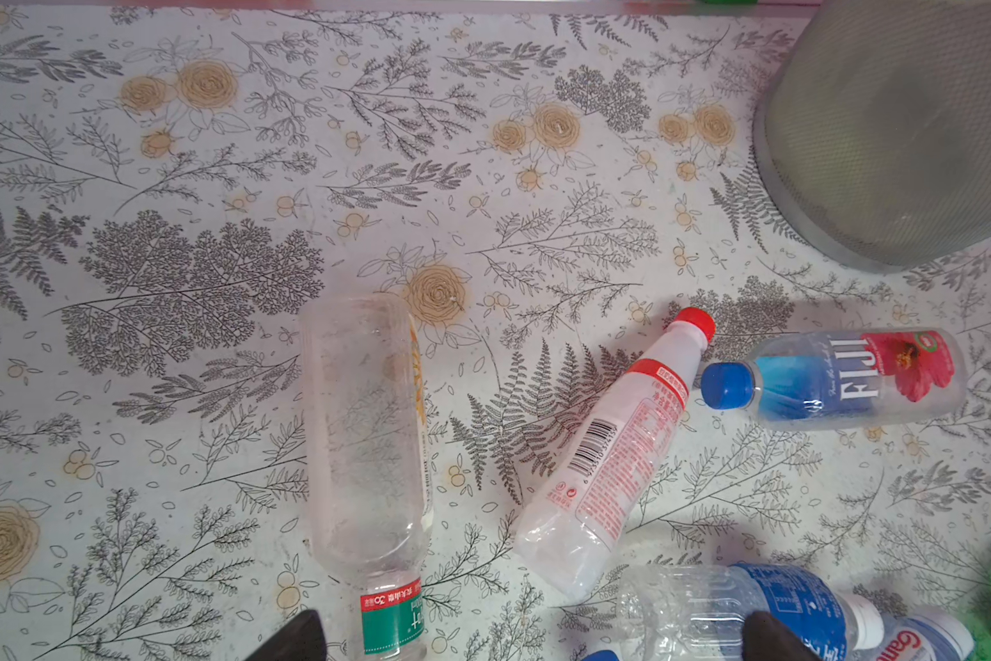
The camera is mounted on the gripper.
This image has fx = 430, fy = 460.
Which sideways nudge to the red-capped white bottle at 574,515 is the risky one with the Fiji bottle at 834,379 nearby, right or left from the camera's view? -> right
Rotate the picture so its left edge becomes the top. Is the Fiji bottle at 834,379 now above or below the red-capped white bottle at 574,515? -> below
